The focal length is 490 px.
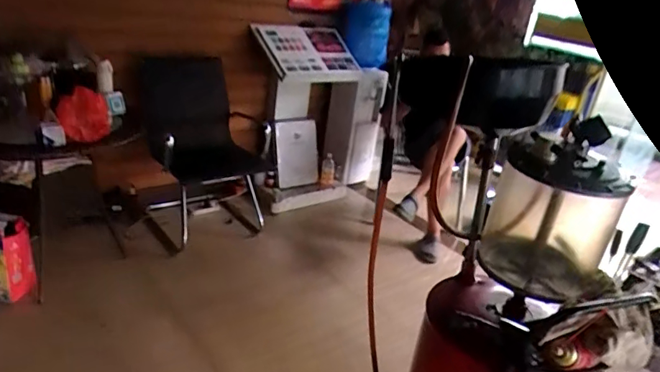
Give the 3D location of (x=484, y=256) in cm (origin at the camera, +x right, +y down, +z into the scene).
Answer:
(36.9, 16.8, 116.3)

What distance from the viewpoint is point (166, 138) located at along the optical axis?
2130 mm

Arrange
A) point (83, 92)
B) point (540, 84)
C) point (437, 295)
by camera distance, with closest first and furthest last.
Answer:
point (540, 84)
point (437, 295)
point (83, 92)

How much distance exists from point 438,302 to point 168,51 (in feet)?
4.518

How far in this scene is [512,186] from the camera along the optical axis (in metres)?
1.167

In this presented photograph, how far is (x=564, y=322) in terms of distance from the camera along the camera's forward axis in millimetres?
942

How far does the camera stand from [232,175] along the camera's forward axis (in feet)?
8.271

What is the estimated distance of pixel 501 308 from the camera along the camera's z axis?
1221 mm

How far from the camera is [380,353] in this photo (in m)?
1.977

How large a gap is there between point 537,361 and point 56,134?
4.789ft

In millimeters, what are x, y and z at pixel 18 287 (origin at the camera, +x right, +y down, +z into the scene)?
(-1169, 382, 1832)

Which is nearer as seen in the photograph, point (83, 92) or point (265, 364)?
point (83, 92)

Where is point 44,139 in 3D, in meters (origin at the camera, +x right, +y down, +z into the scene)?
(-0.894, -0.145, 1.526)

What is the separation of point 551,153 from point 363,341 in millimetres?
1433

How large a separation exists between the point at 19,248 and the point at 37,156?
1.285ft

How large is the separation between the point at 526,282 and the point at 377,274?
5.021ft

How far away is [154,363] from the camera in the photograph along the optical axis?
176.4 cm

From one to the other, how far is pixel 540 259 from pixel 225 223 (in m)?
2.100

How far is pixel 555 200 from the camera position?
1043mm

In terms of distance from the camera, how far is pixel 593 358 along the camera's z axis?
955 millimetres

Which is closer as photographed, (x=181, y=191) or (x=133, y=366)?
(x=133, y=366)

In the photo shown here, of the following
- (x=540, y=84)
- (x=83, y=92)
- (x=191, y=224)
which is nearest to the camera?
(x=540, y=84)

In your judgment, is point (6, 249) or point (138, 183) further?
point (138, 183)
